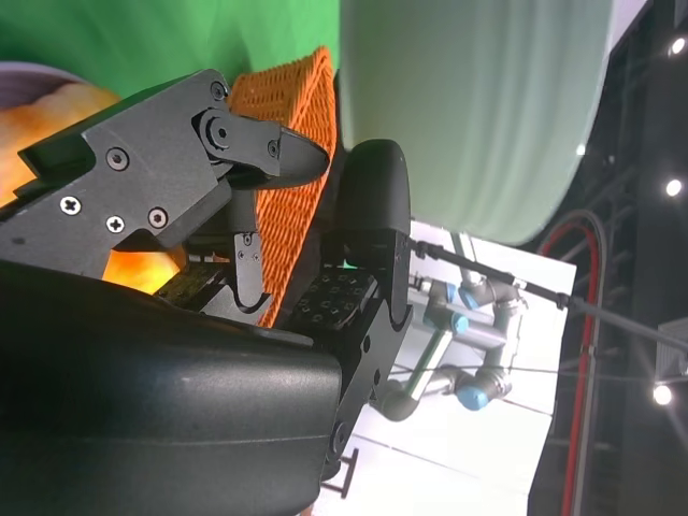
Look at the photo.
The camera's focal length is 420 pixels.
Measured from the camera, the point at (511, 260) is 2.26 m away.
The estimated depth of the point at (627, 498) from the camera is 3.42 m.
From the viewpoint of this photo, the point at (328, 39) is 0.69 m away.
